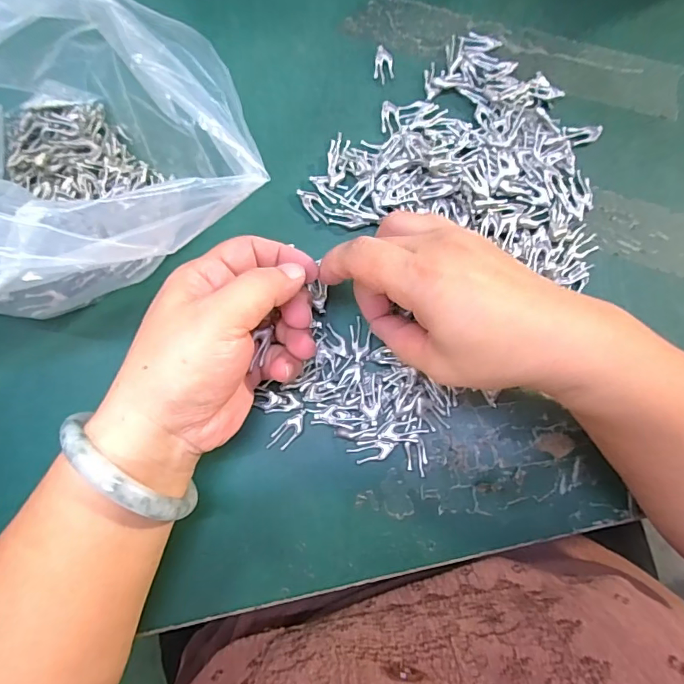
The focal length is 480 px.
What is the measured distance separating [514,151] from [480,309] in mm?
153

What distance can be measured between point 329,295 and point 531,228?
13.2 cm

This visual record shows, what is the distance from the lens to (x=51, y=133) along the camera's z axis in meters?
0.30

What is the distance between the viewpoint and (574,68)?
327mm

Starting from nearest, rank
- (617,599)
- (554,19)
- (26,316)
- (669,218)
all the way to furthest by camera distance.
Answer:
(617,599) < (26,316) < (669,218) < (554,19)

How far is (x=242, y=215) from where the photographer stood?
11.77 inches

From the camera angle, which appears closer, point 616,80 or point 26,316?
point 26,316

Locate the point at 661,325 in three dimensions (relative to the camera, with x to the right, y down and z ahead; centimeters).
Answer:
(19.6, -1.0, 29.4)

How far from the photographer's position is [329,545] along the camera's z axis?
0.26 metres

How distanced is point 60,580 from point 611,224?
35.1cm

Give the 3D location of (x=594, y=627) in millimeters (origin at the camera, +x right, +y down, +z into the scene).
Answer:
(94, 106, 178)

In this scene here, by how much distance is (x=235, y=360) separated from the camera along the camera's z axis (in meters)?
0.21

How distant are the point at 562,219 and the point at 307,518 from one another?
0.779 ft

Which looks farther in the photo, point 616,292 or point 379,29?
point 379,29

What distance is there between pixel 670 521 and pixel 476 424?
4.05 inches

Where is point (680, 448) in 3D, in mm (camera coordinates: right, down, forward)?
(149, 47, 211)

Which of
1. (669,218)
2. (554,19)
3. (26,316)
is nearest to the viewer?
(26,316)

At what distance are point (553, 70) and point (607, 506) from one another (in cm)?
28.2

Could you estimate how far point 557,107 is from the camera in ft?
1.05

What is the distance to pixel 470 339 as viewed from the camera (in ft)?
0.68

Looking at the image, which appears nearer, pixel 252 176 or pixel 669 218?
pixel 252 176

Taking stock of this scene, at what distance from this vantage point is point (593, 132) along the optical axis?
315 mm

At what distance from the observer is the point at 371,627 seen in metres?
0.21
